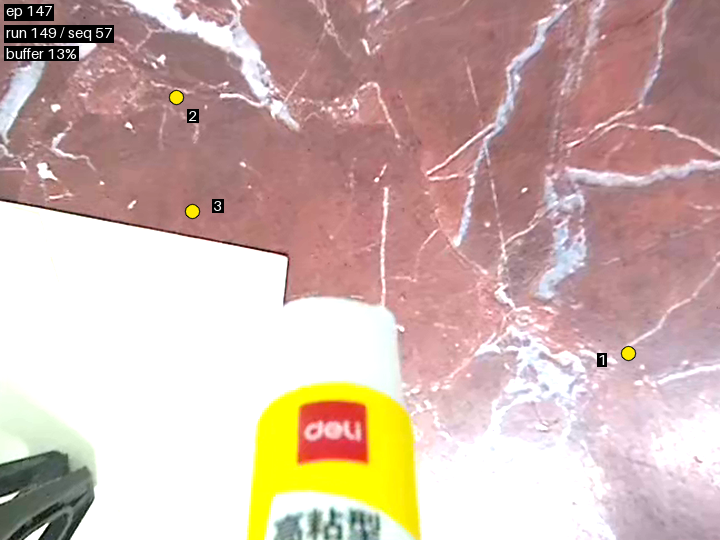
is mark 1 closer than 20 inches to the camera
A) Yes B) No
A) Yes
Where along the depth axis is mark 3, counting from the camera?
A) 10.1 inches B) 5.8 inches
A) 10.1 inches
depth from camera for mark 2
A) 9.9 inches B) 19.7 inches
A) 9.9 inches
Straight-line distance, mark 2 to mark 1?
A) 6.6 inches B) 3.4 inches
A) 6.6 inches
